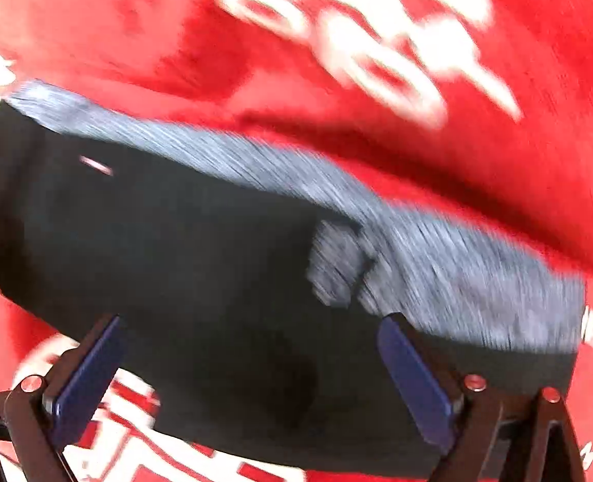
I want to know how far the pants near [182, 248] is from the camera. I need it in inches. 8.9 inches
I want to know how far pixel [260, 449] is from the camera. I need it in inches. 7.0 inches
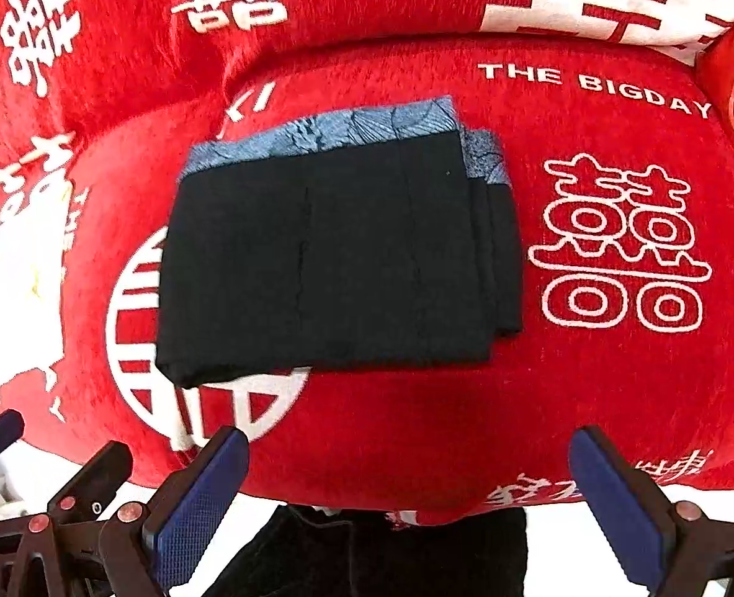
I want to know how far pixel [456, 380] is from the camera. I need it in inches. 11.2 inches
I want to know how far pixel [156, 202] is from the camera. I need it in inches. 16.0 inches
